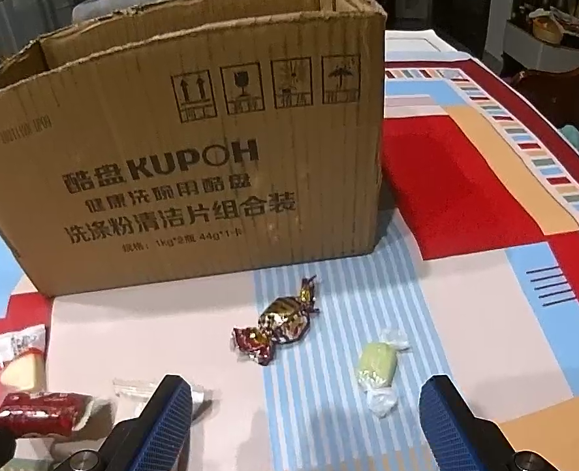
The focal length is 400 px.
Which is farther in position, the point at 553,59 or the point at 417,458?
the point at 553,59

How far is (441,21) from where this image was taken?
114.85 inches

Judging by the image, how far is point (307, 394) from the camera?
19.4 cm

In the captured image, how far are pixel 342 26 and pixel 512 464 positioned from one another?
0.529ft

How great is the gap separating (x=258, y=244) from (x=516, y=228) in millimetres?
185

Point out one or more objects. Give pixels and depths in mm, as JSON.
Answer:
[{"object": "colourful patterned cloth", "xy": [496, 278], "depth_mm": 233}, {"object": "pale green candy", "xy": [378, 366], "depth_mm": 192}]

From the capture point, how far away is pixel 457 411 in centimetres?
8.9

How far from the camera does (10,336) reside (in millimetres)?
222

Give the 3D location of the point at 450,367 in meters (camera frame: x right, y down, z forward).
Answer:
(0.087, 0.070, 0.195)

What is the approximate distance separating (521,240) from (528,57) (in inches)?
86.09

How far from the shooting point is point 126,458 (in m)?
0.07

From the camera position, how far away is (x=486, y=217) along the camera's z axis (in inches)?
10.67

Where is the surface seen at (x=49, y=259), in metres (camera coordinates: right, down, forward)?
(-0.151, 0.012, 0.221)

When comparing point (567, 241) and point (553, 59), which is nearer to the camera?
point (567, 241)

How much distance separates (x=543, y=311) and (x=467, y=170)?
0.471 ft

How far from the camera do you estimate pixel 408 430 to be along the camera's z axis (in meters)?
0.17

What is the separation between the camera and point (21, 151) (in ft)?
0.55
